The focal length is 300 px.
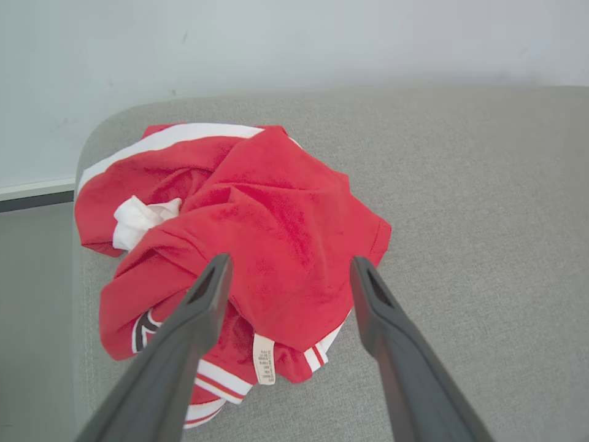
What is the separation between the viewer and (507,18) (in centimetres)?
47.8

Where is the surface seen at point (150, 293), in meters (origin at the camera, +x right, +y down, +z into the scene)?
(-0.080, 0.040, 0.163)

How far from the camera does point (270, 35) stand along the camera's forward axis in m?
0.446

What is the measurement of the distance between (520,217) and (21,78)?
673 millimetres

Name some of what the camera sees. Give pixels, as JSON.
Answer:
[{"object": "red clothing", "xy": [270, 245]}]

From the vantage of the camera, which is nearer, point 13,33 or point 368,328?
point 368,328

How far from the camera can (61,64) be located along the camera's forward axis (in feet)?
1.366

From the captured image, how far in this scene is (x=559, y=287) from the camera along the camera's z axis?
29.4 centimetres

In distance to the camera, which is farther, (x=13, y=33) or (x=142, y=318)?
(x=13, y=33)

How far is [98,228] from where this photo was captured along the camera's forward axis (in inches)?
8.11

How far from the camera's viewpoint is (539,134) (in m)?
0.421

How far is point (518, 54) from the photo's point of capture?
537 mm

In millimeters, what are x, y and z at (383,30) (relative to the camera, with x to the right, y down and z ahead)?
(134, -286, 467)

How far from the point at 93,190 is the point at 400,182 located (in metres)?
0.289

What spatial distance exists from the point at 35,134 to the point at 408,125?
0.588 meters

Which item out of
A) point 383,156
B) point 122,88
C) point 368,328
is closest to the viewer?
point 368,328

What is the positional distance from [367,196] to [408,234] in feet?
0.190

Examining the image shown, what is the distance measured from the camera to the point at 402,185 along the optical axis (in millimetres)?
336
